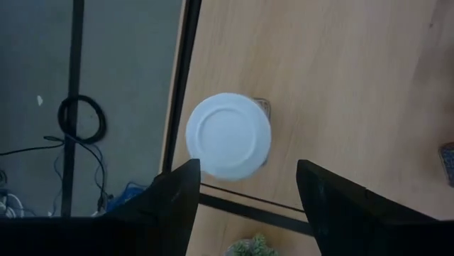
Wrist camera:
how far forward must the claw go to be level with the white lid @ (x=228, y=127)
That'd be 1.5 centimeters.
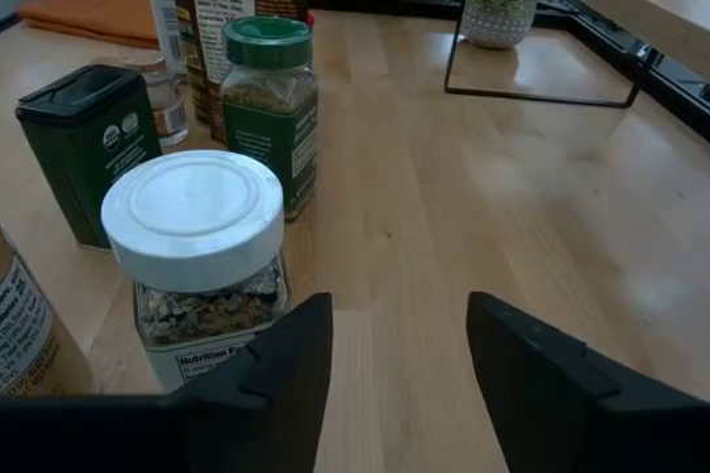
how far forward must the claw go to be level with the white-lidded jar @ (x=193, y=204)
That'd be 0.7 centimeters.
